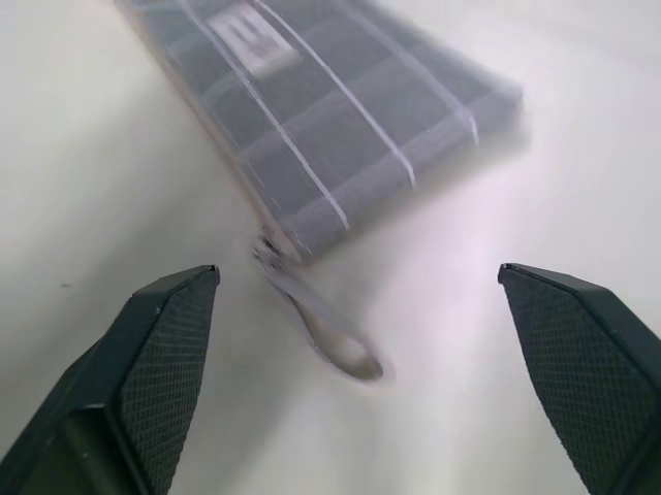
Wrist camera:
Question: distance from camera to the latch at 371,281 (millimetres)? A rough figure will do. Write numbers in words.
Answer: Can't see any latch.

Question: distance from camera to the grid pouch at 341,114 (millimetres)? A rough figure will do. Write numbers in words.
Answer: One hundred eighty-five millimetres.

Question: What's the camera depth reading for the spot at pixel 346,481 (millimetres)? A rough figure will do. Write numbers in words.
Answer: One hundred thirty-two millimetres.

